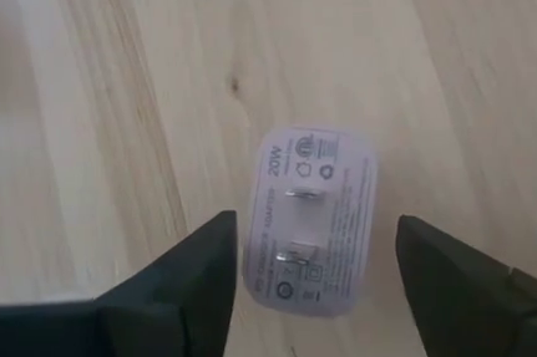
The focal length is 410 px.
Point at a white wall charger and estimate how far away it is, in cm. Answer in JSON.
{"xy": [310, 240], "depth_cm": 8.5}
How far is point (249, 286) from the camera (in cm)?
9.1
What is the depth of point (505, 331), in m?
0.066
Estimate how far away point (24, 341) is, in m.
0.034
